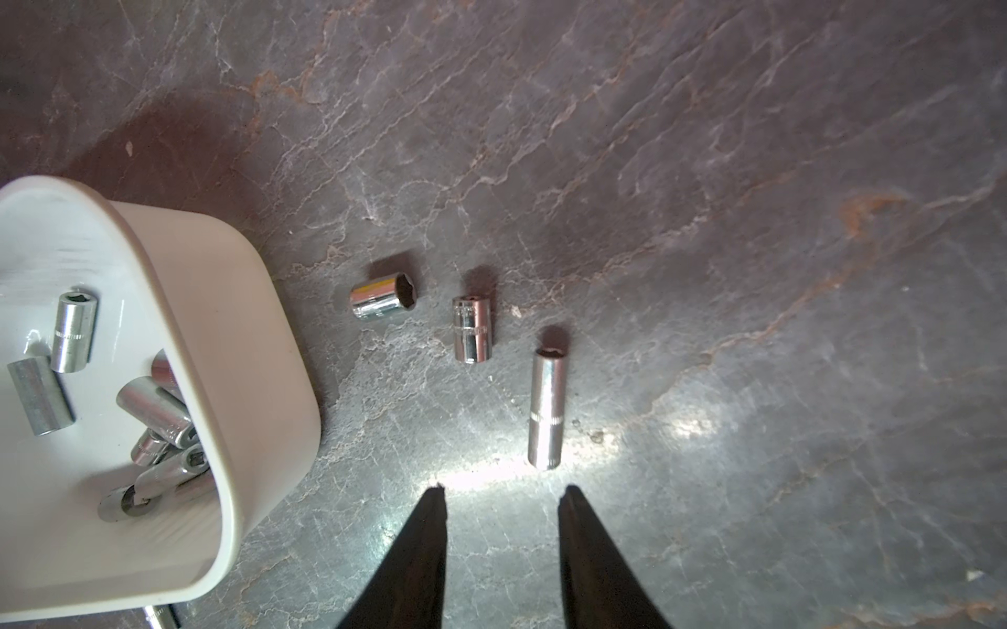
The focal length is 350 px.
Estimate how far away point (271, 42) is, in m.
0.167
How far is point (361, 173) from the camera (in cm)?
16.7
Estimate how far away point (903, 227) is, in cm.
12.2
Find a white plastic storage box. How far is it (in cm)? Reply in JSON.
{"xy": [169, 252], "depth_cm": 13.5}
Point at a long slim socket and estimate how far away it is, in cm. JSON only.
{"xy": [550, 359], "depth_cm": 14.5}
